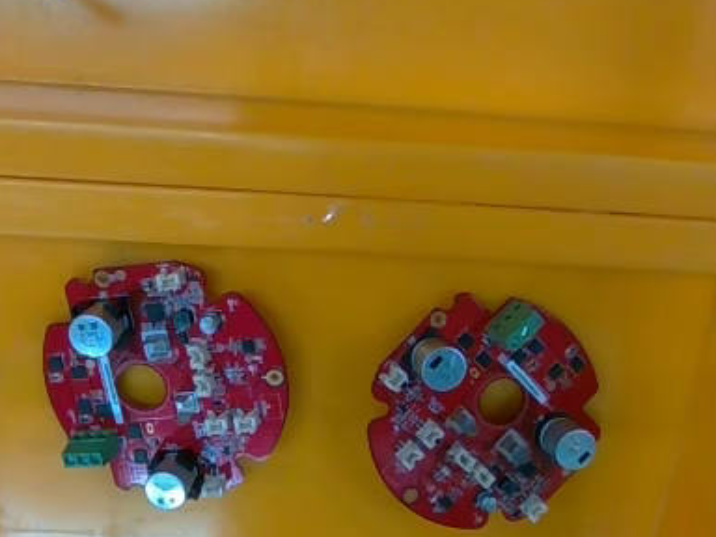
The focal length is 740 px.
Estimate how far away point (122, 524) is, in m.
0.29
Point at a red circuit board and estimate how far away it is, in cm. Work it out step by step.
Position in the image: (435, 455)
Endpoints: (410, 508), (552, 316)
Apparent size = √((552 − 410)² + (508 − 316)²) = 239 px
Actual size ≈ 9.0 cm
Depth = focal length × actual size / apparent size = 740 × 9.0 / 239 = 27.9 cm
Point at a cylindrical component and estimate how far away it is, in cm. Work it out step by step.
Position in the image: (565, 442)
Endpoints: (541, 428), (591, 460)
Apparent size = √((591 − 541)² + (460 − 428)²) = 59 px
Actual size ≈ 2.1 cm
Depth = focal length × actual size / apparent size = 740 × 2.1 / 59 = 26.3 cm
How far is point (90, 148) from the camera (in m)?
0.18
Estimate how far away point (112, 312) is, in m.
0.25
